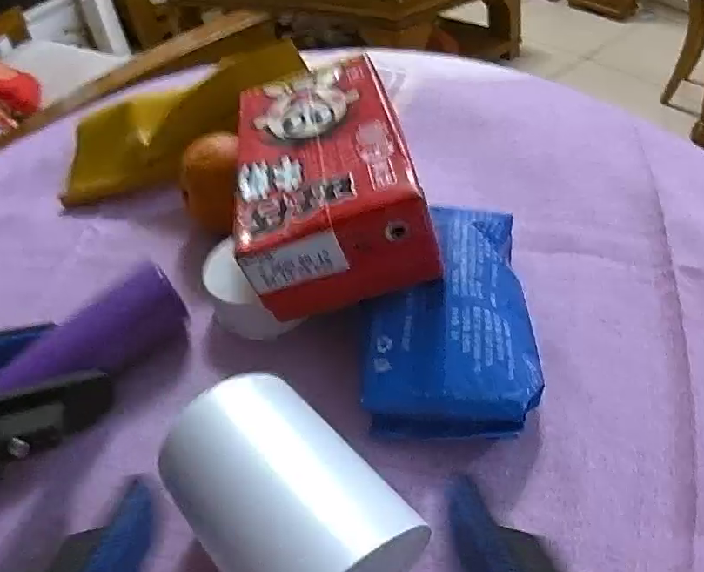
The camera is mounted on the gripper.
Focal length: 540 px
How far are the surface at <402, 374> and the blue packet @ <448, 332> from each other?
Straight line: 0.7 inches.

How far is it from the surface at <660, 294> over to the surface at <611, 243>?
Around 1.2 inches, point to point.

depth check: the surface at <660, 294> vs the blue packet @ <448, 332>, which is farther
Probably the surface at <660, 294>.

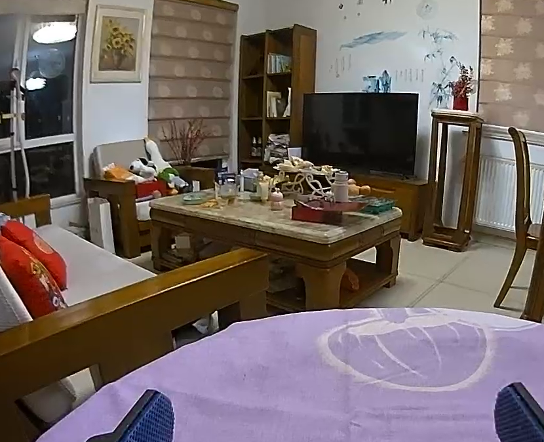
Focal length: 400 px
How far are the surface at <456, 58> and the cluttered coffee table @ <278, 229> from each other?
Straight line: 110.3 inches.

How far is it from the surface at <534, 311> over to the surface at <91, 183>?
Around 139.6 inches, point to point.

depth check: the surface at <91, 183> vs the cluttered coffee table @ <278, 229>, which is farther
Probably the surface at <91, 183>.

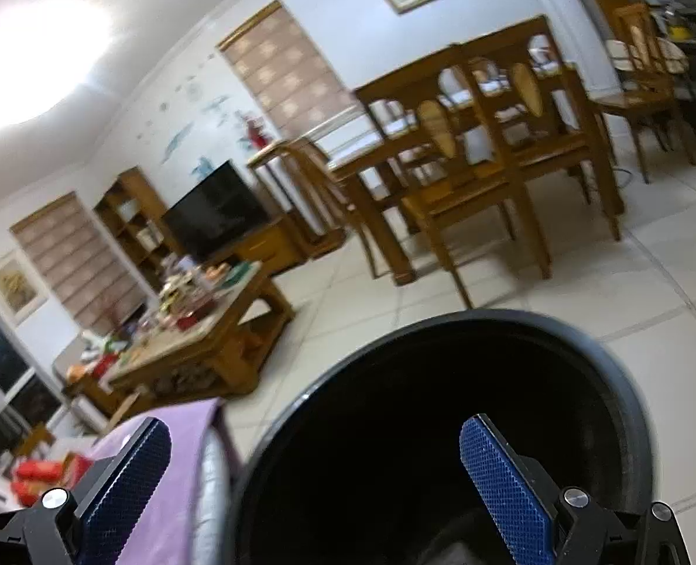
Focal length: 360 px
How far are the surface at <338, 75> and the surface at <329, 205> from each other?
Straight line: 54.9 inches.

How far is it from the surface at <202, 303> over to the surface at <530, 529>?
Around 90.0 inches, point to point.

depth check: the surface at <329, 205> vs the surface at <530, 529>, which is farther
Probably the surface at <329, 205>.

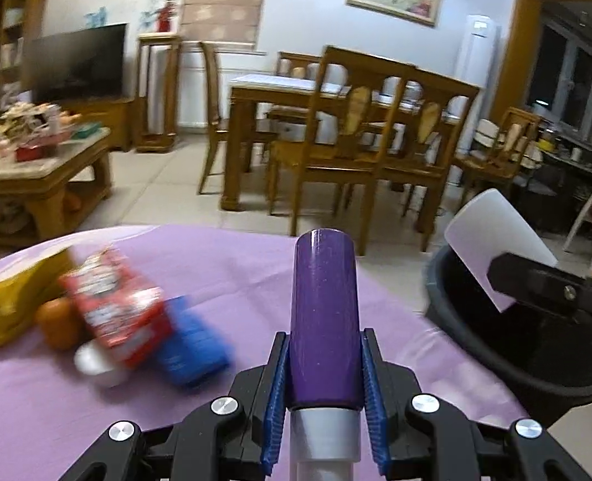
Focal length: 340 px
How far are the white lid @ <97, 363> and the white cap @ <324, 437> from each other?
Straight line: 7.4 inches.

How far is it from the red carton @ <113, 304> over to the surface at <429, 15>?
Around 165.6 inches, point to point.

depth check: the surface at <118, 81> vs the blue packet @ <191, 347>, which is farther
Probably the surface at <118, 81>.

